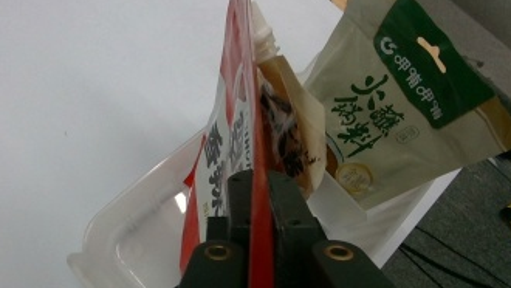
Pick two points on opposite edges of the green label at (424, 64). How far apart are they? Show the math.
True span ≈ 6.9 cm
Edges: (386, 19), (463, 111)
Apparent span = sqrt((463 - 386)^2 + (111 - 19)^2) = 120 px
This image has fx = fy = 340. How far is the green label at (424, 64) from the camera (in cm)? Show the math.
Depth = focal length * true span / apparent span = 340 * 6.9 / 120 = 19.6 cm
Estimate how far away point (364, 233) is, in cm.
27.8
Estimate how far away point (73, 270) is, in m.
0.26
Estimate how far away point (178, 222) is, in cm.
28.6
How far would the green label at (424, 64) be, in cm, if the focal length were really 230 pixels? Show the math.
Depth = focal length * true span / apparent span = 230 * 6.9 / 120 = 13.2 cm
